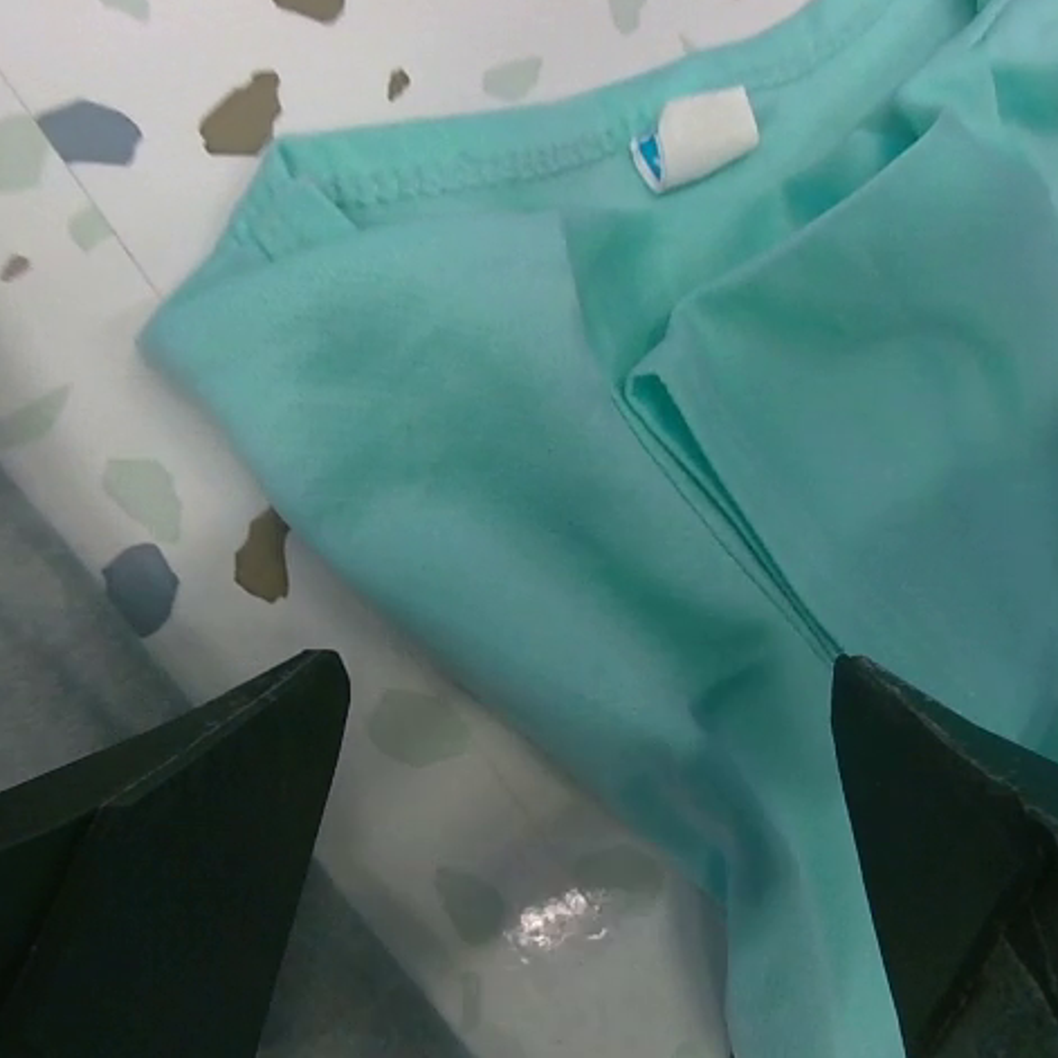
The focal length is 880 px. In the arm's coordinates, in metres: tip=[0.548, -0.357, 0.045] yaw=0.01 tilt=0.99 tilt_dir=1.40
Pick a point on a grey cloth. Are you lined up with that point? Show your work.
Grey cloth: pixel (28, 677)
Where the gripper would land if lowered vertically: (573, 668)
Offset right in the image ≈ -0.085 m
Offset up in the image ≈ -0.001 m
Image right, in the arm's axes = (cos(yaw), sin(yaw)) = (cos(0.01), sin(0.01)) = (1.000, 0.010)
Image up, in the arm's axes = (-sin(yaw), cos(yaw)) = (-0.010, 1.000)
Move = offset right × image right + offset up × image up = -0.085 × (1.000, 0.010) + (-0.001) × (-0.010, 1.000) = (-0.085, -0.002) m
Target = tip + move = (0.548, -0.357) + (-0.085, -0.002) = (0.463, -0.359) m
Length of the move = √((-0.085)² + (-0.002)²) = 0.085 m
Lined up (within 0.02 m)? 0.085 ≥ 0.02, so no
